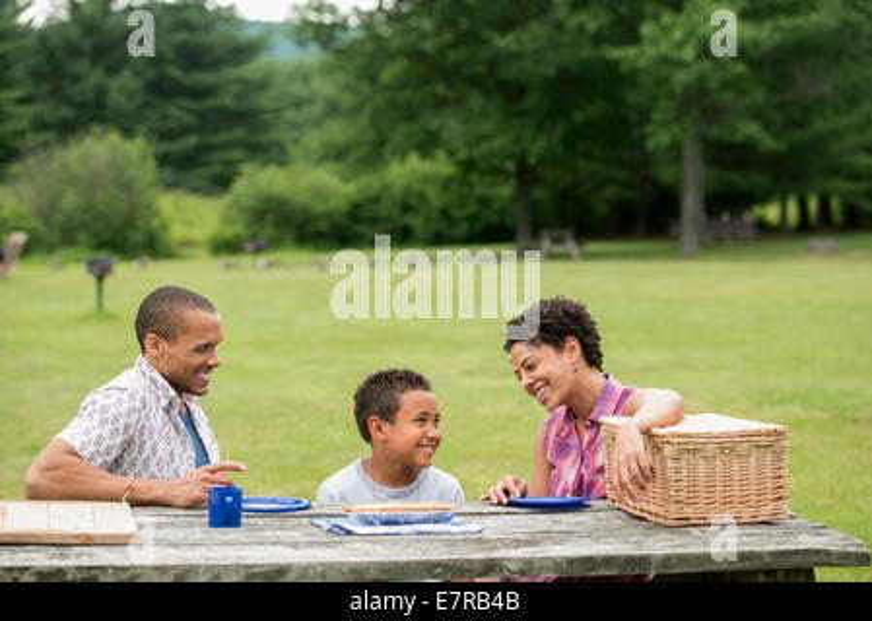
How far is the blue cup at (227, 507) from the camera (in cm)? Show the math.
Opposite edges: (225, 485), (225, 528)
Actual size ≈ 11.8 cm
Size in pixels = 528 − 485 = 43 px
Focal length ≈ 1250 px
Depth = focal length × actual size ÷ size in pixels = 1250 × 11.8 ÷ 43 = 343.0 cm
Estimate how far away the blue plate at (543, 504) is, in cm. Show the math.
Opposite edges: (506, 502), (590, 504)
Actual size ≈ 26.0 cm
Size in pixels = √((590 − 506)² + (504 − 502)²) = 84 px
Depth = focal length × actual size ÷ size in pixels = 1250 × 26.0 ÷ 84 = 386.9 cm
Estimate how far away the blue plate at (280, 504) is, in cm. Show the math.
Opposite edges: (241, 504), (311, 504)
Actual size ≈ 21.6 cm
Size in pixels = 311 − 241 = 70 px
Depth = focal length × actual size ÷ size in pixels = 1250 × 21.6 ÷ 70 = 385.7 cm
